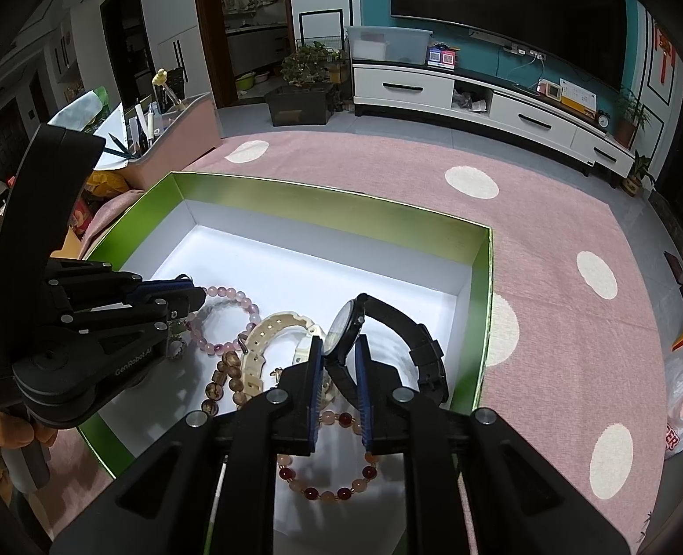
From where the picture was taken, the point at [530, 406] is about 13.9 centimeters away.
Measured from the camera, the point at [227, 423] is 6.8 centimeters away.
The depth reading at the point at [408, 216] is 15.7 centimeters.
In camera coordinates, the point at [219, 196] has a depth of 21.0 centimeters.
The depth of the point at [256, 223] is 21.9 centimeters.
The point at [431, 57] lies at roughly 112.1 centimeters from the camera.
